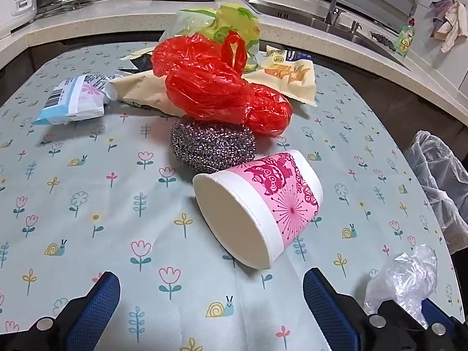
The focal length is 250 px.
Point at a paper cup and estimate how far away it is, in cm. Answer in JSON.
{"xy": [258, 204], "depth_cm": 15.1}
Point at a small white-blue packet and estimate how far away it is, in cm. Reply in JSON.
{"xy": [79, 98], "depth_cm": 22.1}
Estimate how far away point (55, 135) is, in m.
0.246
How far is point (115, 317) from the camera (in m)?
0.145
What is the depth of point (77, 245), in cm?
17.2
